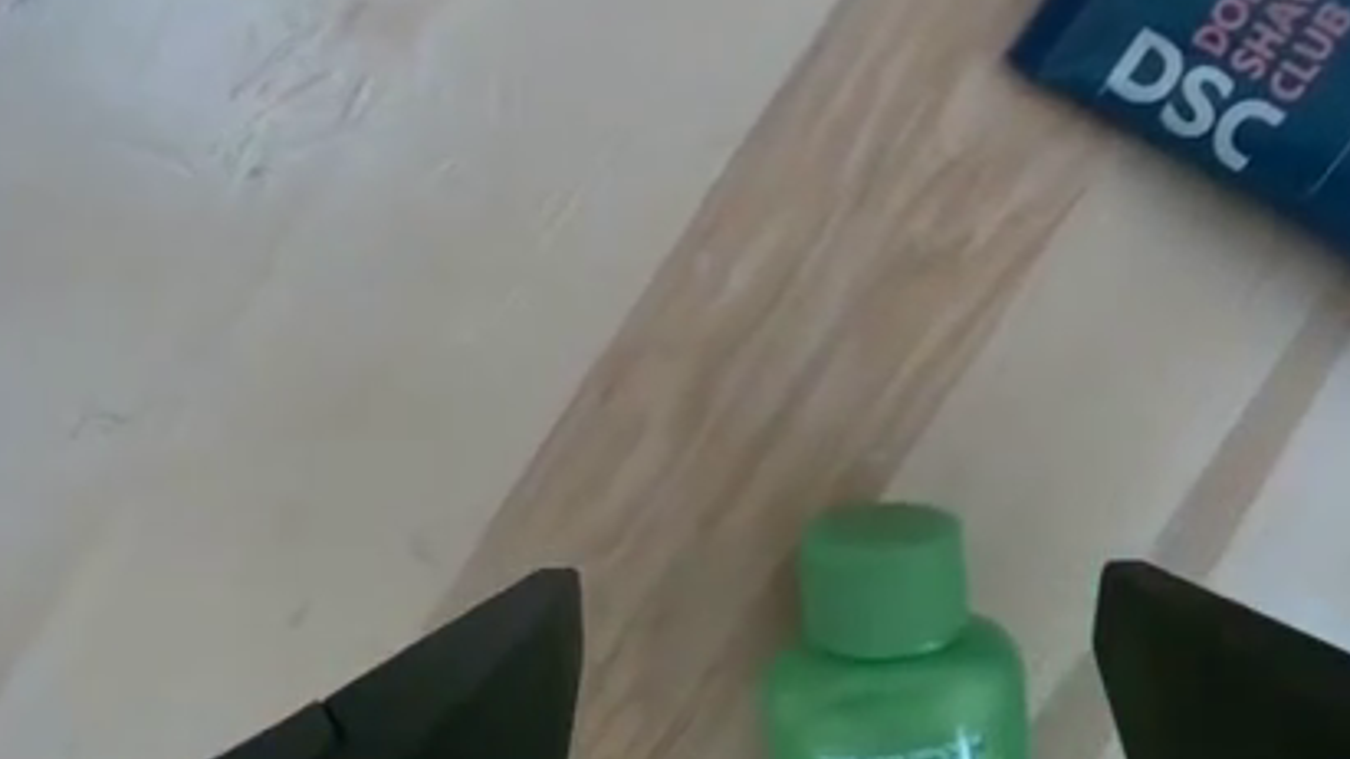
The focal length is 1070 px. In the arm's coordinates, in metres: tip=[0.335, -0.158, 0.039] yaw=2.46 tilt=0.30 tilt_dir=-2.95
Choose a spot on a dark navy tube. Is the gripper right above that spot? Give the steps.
Dark navy tube: at (1233, 27)
Going straight down, the gripper lands at: (759, 501)
Offset right in the picture ≈ 0.065 m
Offset up in the picture ≈ 0.067 m
Picture right, in the arm's axes = (cos(yaw), sin(yaw)) = (cos(2.46), sin(2.46)) = (-0.777, 0.630)
Picture up, in the arm's axes = (-sin(yaw), cos(yaw)) = (-0.630, -0.777)
Move = offset right · picture right + offset up · picture up = 0.065 · (-0.777, 0.630) + 0.067 · (-0.630, -0.777) = (-0.093, -0.011) m
Goal = tip + move = (0.335, -0.158) + (-0.093, -0.011) = (0.242, -0.169) m
Length of the move = √((-0.093)² + (-0.011)²) = 0.094 m
Lined up (within 0.02 m)? 0.094 ≥ 0.02, so no
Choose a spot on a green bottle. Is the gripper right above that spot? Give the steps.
Green bottle: at (898, 694)
Going straight down, the gripper lands at: (759, 501)
Offset right in the picture ≈ 0.013 m
Offset up in the picture ≈ -0.022 m
Picture right, in the arm's axes = (cos(yaw), sin(yaw)) = (cos(2.46), sin(2.46)) = (-0.777, 0.630)
Picture up, in the arm's axes = (-sin(yaw), cos(yaw)) = (-0.630, -0.777)
Move = offset right · picture right + offset up · picture up = 0.013 · (-0.777, 0.630) + (-0.022) · (-0.630, -0.777) = (0.004, 0.025) m
Goal = tip + move = (0.335, -0.158) + (0.004, 0.025) = (0.339, -0.133) m
Length of the move = √(0.004² + 0.025²) = 0.025 m
Lined up (within 0.02 m)? 0.025 ≥ 0.02, so no
